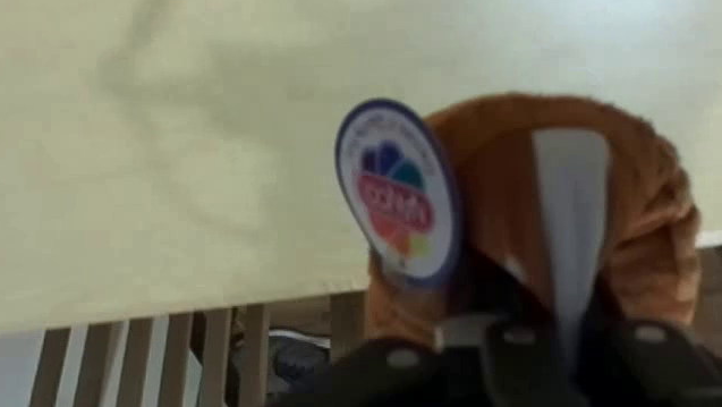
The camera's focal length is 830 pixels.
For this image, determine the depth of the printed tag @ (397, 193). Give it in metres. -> It's 0.151 metres away.
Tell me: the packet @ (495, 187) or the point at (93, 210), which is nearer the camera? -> Looks like the packet @ (495, 187).
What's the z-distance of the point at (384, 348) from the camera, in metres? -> Estimated at 0.120 metres.
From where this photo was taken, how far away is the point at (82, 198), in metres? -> The camera is 0.540 metres from the point at (82, 198).
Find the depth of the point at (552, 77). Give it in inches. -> The camera is 18.3 inches from the point at (552, 77).
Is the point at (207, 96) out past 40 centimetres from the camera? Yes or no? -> Yes.
